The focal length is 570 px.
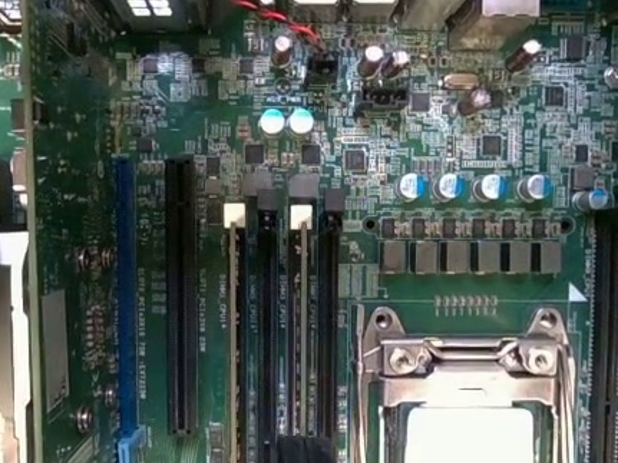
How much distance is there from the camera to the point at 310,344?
0.186 m

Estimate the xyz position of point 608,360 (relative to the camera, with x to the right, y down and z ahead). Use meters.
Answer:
(0.102, 0.044, 0.197)

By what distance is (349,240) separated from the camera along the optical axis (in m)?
0.191

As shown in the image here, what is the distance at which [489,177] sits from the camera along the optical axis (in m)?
0.190

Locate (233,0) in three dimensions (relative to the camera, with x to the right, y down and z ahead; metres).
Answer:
(-0.024, -0.071, 0.178)

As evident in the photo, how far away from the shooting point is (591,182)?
0.198m

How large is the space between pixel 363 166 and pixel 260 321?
6.2cm

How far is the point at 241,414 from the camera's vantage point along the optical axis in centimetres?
18.3

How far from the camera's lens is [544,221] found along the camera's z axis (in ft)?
0.645

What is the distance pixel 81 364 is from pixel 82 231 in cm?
3.5

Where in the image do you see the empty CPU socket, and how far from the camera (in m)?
(471, 433), 0.186 m

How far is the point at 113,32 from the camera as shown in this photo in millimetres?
176

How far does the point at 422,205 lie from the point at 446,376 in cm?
5.7

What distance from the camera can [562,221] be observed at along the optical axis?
0.649ft

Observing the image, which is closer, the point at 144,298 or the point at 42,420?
the point at 42,420

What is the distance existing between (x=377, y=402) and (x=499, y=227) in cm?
7.1
